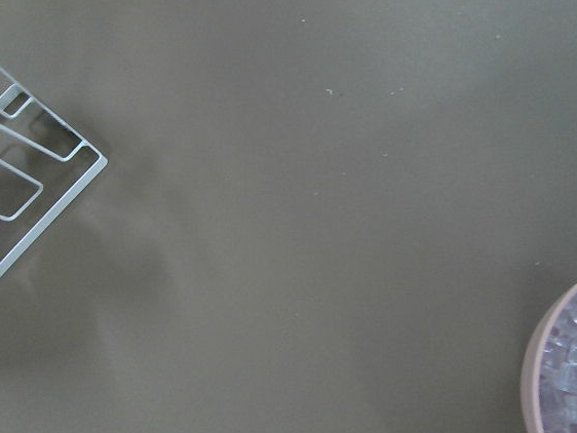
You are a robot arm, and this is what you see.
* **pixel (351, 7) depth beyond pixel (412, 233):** 7.1 cm
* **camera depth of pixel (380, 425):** 38.3 cm
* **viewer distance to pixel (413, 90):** 47.0 cm
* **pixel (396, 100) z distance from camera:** 46.7 cm
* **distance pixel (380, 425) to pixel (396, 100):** 29.6 cm
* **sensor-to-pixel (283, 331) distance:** 40.7 cm
